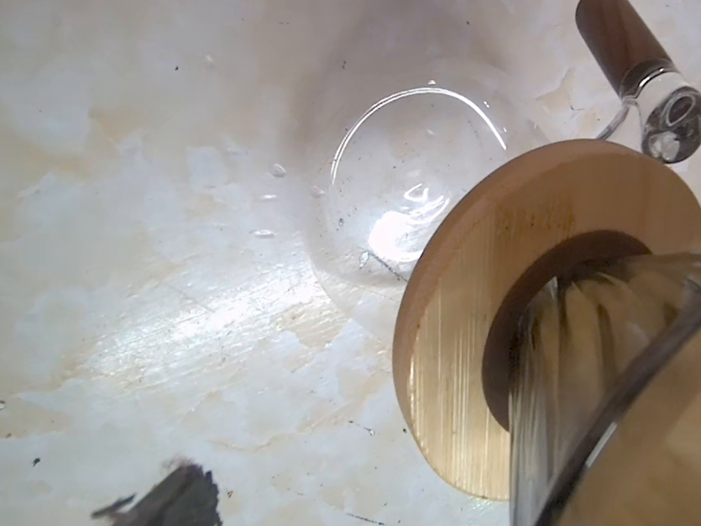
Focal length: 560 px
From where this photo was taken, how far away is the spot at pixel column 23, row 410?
25.0cm.
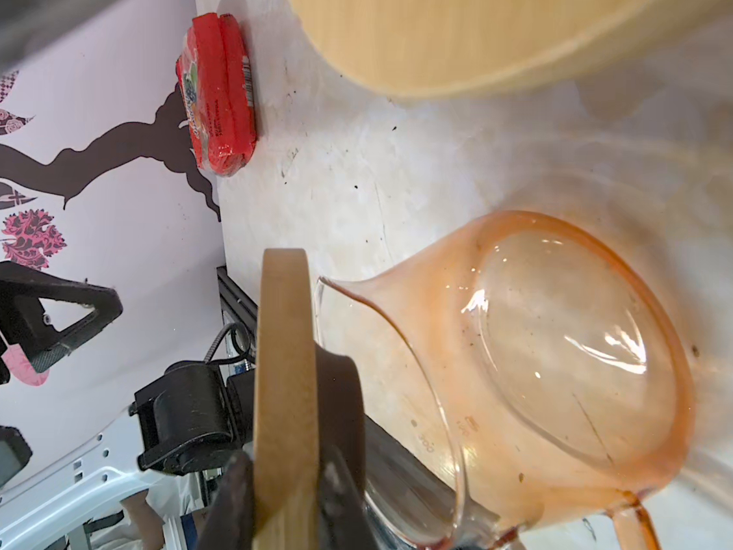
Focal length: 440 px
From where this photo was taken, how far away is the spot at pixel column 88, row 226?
58.6cm.
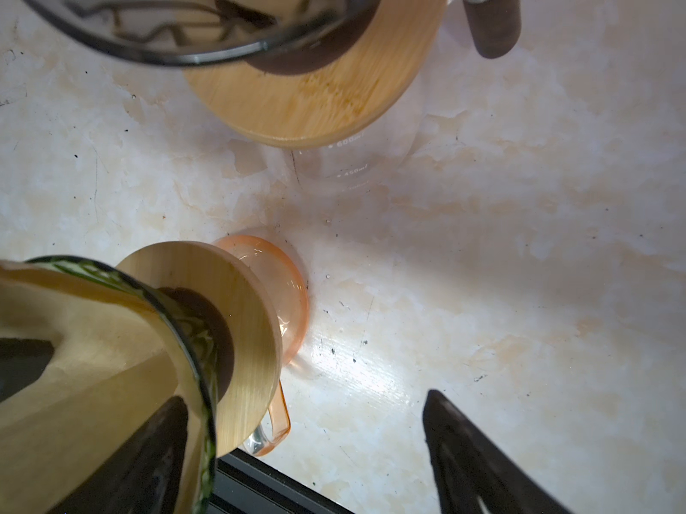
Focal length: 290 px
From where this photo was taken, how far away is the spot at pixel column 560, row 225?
21.2cm.
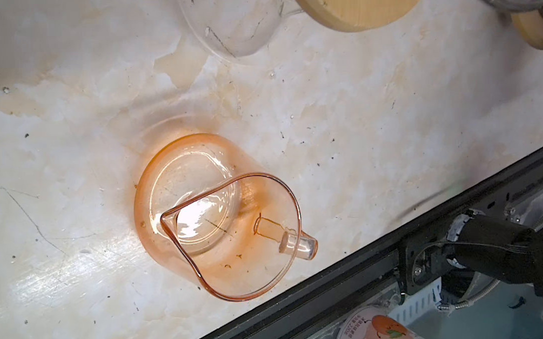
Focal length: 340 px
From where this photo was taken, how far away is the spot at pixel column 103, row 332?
23.6cm.
